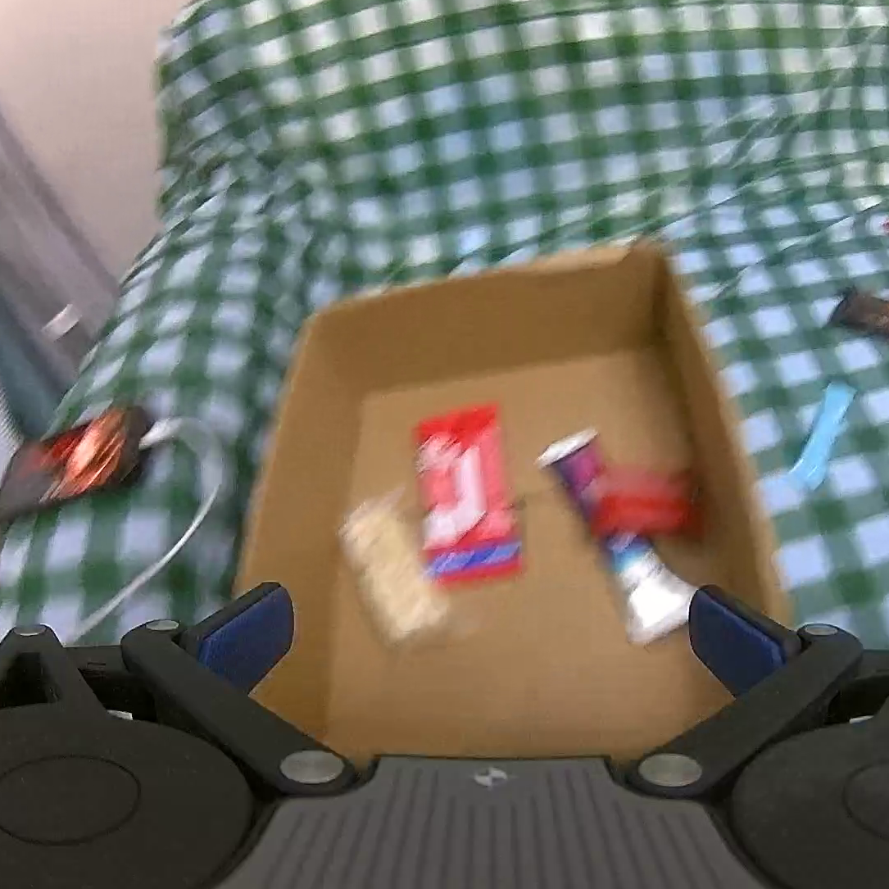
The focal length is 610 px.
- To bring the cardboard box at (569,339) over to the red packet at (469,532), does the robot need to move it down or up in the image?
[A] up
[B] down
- [B] down
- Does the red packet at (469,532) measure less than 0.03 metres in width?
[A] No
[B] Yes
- [A] No
